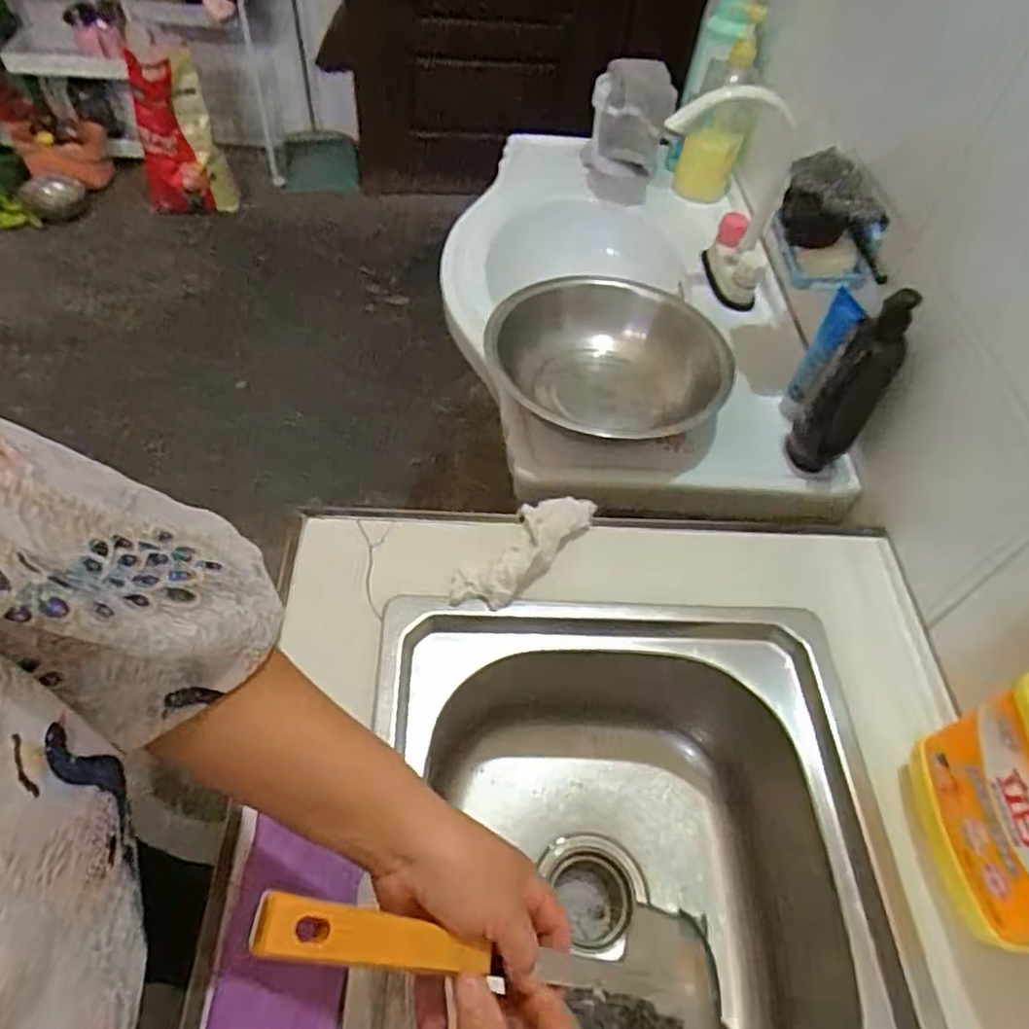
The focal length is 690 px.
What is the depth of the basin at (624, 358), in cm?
81.3
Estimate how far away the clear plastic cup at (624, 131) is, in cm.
109.2
